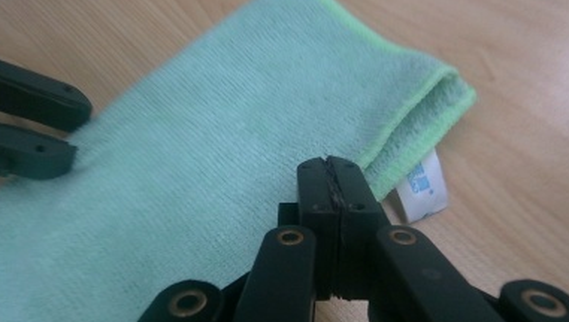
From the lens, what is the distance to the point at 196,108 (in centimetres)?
15.1

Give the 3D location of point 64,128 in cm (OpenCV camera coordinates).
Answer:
(-10.0, -1.5, 15.1)

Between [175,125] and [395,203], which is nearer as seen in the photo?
[395,203]

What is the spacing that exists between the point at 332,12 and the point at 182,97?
9.3cm

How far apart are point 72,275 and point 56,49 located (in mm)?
144

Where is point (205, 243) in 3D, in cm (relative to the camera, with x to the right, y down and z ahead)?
(-2.6, 2.8, 10.9)

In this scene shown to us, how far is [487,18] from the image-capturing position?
0.178 m

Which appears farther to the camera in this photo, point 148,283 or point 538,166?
point 538,166

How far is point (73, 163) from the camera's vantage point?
13.7 cm

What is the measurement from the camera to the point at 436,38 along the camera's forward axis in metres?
0.173

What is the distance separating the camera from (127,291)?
101 mm

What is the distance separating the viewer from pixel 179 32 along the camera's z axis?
0.619ft

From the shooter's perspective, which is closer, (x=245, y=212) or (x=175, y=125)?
(x=245, y=212)

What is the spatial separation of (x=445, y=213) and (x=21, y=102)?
18.0 centimetres

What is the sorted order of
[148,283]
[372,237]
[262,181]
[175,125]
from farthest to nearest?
[175,125]
[262,181]
[148,283]
[372,237]

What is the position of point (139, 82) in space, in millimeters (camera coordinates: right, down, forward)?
(-74, -40, 168)

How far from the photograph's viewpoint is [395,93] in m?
0.140

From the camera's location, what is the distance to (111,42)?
189 mm

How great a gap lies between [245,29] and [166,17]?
5.4 cm

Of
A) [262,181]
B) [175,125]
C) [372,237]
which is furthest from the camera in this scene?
[175,125]

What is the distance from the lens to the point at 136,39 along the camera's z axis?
189mm

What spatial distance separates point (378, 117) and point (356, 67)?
0.038 meters
